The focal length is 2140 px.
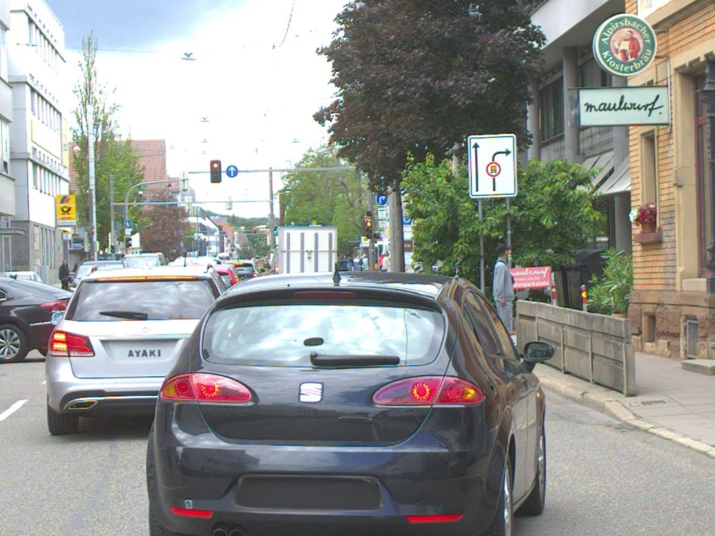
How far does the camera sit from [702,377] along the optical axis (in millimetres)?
24666

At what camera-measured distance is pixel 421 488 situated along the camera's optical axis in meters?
9.33

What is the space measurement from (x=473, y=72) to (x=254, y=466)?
3864 centimetres

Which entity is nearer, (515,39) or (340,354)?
(340,354)

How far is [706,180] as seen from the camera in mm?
27328

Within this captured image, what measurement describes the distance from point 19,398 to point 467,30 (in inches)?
935

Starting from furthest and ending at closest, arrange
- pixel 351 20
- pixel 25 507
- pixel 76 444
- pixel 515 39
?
pixel 351 20 > pixel 515 39 > pixel 76 444 > pixel 25 507

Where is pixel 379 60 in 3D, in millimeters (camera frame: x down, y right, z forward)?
(-4630, 486, 48393)

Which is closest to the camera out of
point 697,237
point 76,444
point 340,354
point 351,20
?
point 340,354

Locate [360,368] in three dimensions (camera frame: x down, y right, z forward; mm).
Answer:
(444, 10, 9545)

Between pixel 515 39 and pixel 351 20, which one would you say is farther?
pixel 351 20

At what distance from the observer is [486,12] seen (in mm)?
49564

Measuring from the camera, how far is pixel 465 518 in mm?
9470

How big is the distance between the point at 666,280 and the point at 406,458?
20.6 meters

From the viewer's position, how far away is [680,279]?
1130 inches

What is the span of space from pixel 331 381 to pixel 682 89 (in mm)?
18908

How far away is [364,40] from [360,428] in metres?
39.9

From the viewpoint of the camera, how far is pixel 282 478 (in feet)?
30.9

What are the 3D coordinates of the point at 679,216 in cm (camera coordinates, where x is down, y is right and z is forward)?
(-68, 426, 2857)

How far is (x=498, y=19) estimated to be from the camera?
50.9 metres

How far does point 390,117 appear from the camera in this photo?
5917 centimetres

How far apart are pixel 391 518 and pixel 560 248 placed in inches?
1284

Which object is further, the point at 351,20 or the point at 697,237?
the point at 351,20
